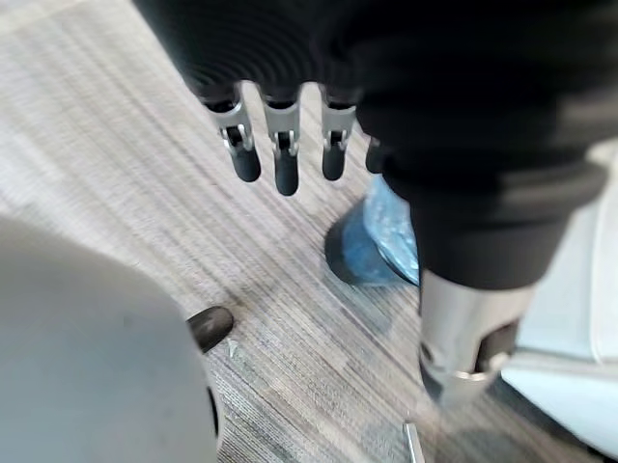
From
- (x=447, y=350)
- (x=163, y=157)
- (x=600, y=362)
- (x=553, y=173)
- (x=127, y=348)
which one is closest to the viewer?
(x=553, y=173)

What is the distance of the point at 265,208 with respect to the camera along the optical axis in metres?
0.618

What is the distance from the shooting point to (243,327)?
1.806 feet

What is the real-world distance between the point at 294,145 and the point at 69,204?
53.4 cm

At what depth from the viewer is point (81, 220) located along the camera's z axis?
496 millimetres

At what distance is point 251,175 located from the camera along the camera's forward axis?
0.589ft

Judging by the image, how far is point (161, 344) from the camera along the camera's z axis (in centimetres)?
14.0

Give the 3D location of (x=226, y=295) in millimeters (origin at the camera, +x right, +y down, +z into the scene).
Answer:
(-174, 104, 552)

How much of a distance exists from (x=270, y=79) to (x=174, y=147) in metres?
0.592

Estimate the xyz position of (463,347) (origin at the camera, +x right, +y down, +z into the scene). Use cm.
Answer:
(3.2, 2.4, 6.5)

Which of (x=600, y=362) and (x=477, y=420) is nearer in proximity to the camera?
(x=600, y=362)

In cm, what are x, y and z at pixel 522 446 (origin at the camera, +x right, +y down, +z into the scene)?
(49.7, 50.1, 70.8)

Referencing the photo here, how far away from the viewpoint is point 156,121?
1.897 ft

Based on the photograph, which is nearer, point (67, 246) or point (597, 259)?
point (67, 246)

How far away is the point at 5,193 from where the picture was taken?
0.466 metres

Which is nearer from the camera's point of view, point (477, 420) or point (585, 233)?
point (585, 233)

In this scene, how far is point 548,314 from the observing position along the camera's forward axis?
0.521 metres

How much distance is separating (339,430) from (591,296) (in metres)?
0.495

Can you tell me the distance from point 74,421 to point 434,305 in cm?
11.6

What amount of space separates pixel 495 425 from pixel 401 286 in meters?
0.398

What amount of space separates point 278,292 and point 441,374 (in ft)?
1.744

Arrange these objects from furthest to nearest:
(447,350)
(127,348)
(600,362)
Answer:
(600,362) > (127,348) > (447,350)

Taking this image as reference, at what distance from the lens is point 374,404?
1.986ft
